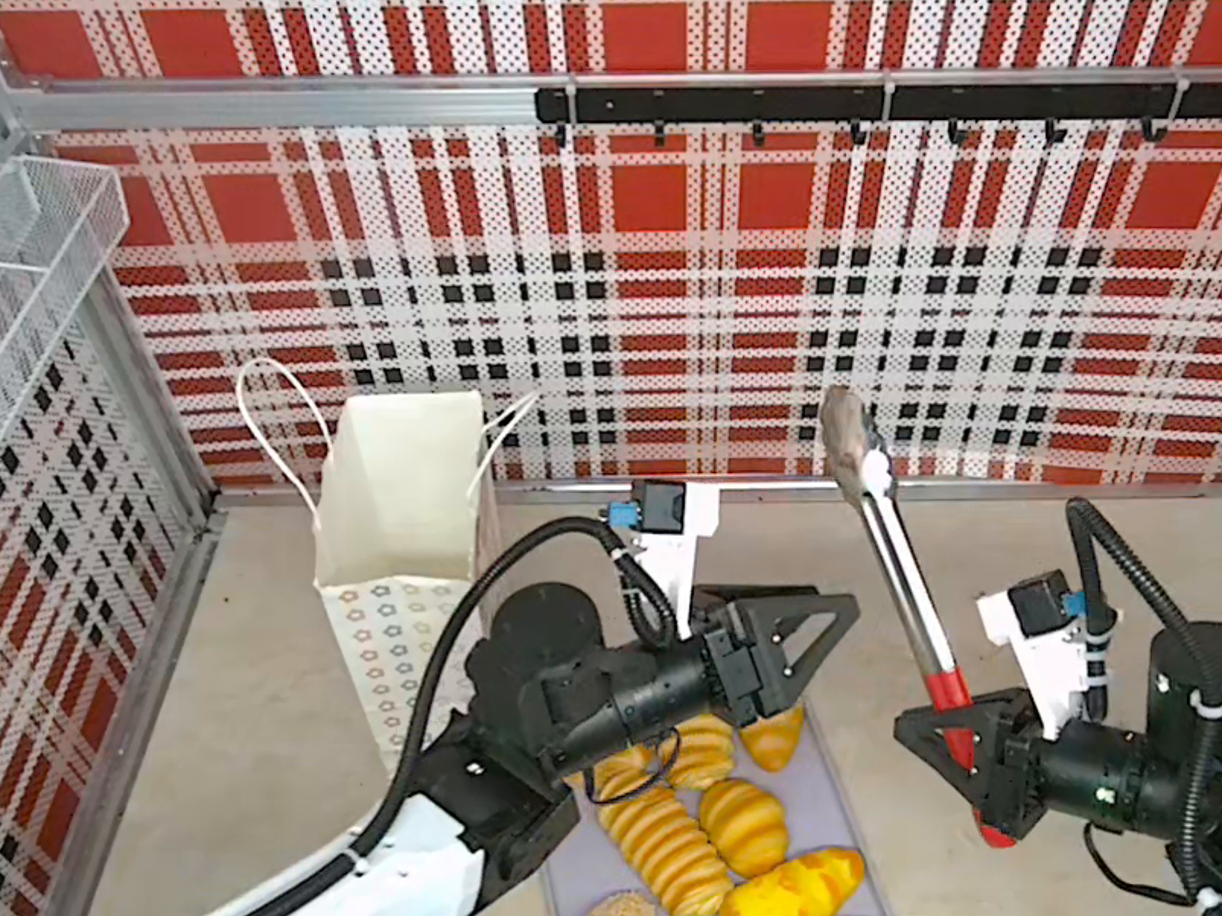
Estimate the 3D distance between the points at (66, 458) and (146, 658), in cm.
22.7
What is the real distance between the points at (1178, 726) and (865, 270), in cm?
63.3
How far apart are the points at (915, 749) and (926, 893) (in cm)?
27.1
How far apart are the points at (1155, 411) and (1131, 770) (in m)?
0.704
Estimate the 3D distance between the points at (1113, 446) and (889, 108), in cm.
52.0
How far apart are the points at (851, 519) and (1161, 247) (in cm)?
56.4
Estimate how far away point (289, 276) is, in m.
1.064
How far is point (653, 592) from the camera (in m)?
0.625
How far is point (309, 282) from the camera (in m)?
1.072
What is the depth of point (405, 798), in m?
0.566
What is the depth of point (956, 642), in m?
0.691
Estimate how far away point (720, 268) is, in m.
1.075
